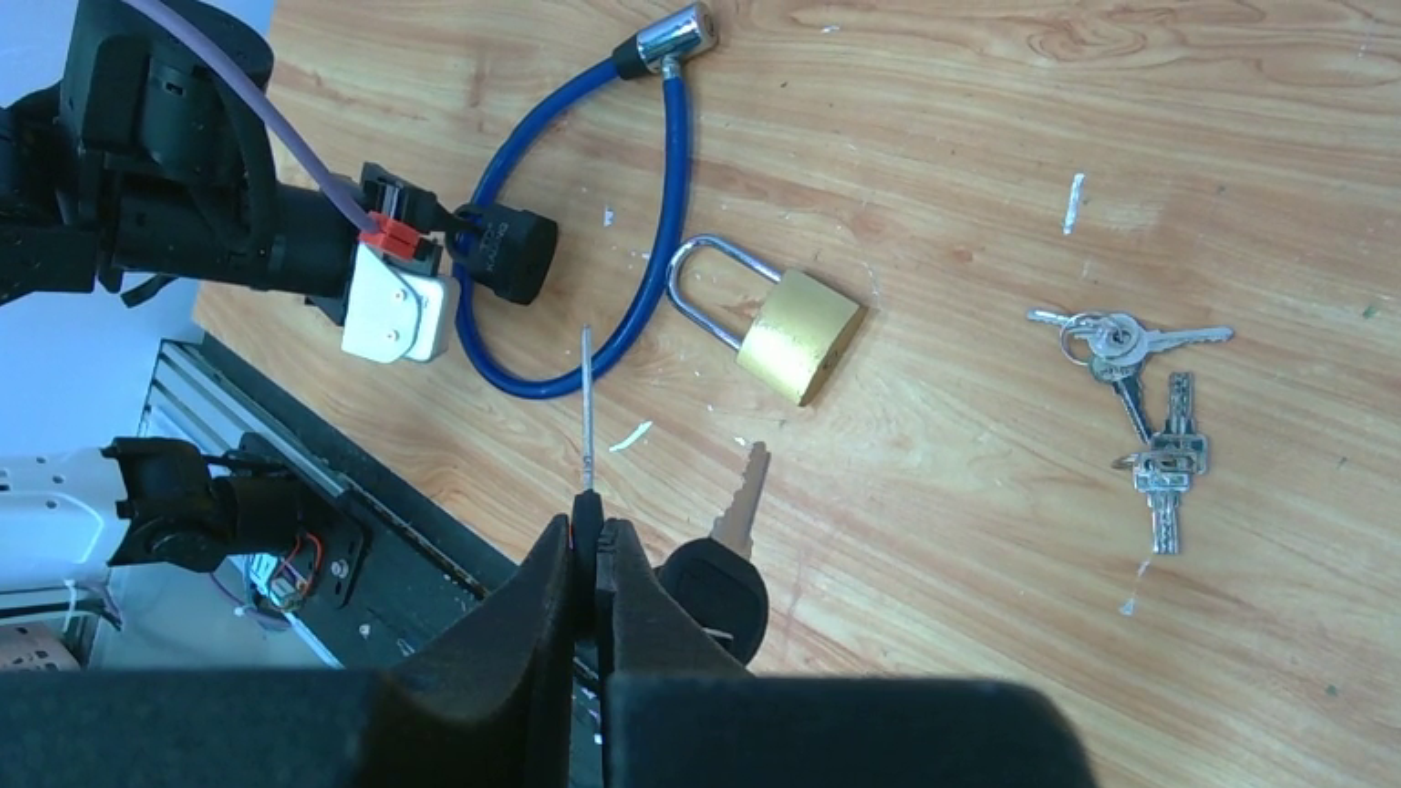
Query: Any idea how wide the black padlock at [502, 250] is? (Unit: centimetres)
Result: I'd say 5.9 cm.
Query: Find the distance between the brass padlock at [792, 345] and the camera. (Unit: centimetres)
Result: Around 38.8 cm.
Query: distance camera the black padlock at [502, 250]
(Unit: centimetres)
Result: I'd estimate 48.9 cm.
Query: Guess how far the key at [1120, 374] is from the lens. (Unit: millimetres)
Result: Its depth is about 318 mm.
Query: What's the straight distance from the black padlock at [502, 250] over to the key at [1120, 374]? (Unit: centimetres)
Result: Somewhere around 33.9 cm.
